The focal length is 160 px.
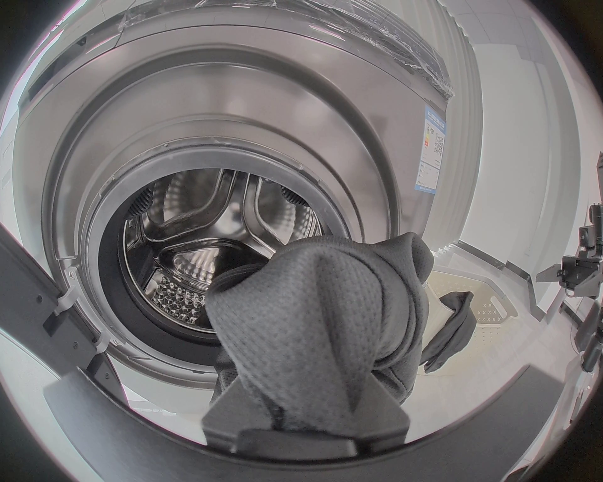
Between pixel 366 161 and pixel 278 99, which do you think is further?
pixel 366 161

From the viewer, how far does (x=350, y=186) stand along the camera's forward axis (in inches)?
5.93

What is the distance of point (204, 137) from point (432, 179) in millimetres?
266

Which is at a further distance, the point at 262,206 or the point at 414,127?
the point at 262,206

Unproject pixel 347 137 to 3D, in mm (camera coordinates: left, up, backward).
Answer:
(-41, 91, -125)

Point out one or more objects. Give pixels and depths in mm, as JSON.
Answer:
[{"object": "drum", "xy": [189, 251], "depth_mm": 396}]

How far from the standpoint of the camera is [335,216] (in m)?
0.15

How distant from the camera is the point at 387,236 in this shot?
198mm

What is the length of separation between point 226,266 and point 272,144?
1.300 ft

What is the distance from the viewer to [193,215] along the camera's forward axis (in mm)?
360

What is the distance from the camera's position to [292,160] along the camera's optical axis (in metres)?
0.12

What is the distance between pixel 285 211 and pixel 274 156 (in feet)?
1.13

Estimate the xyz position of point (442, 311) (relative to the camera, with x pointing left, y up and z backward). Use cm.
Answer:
(-36.0, -17.8, -31.2)

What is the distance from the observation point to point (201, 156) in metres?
0.10

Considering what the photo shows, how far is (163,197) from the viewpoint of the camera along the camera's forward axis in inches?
12.81

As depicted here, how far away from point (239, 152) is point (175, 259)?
1.448 ft

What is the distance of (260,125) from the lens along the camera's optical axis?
10.3 centimetres

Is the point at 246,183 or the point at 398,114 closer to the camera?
the point at 398,114
